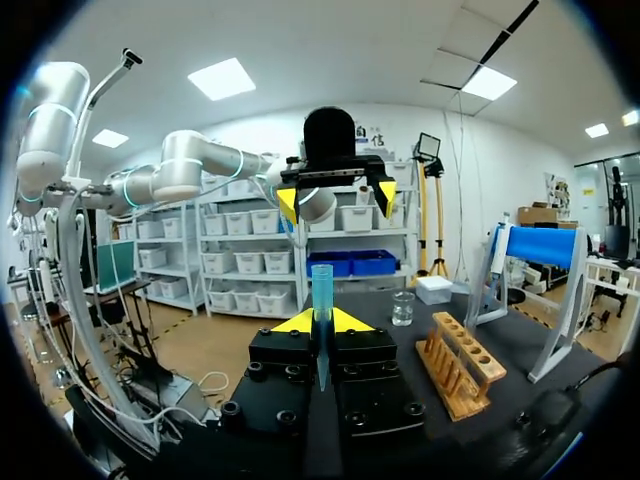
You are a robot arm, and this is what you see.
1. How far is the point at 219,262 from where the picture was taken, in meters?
Close to 2.083 meters.
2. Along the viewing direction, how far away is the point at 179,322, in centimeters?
I'd estimate 188.1 centimeters.
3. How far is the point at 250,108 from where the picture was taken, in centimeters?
Estimated at 237.2 centimeters.
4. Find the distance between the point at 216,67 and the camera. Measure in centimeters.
It's roughly 136.2 centimeters from the lens.
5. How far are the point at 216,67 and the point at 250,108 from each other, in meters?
About 1.014 meters, straight-line.
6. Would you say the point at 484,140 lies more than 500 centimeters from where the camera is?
no
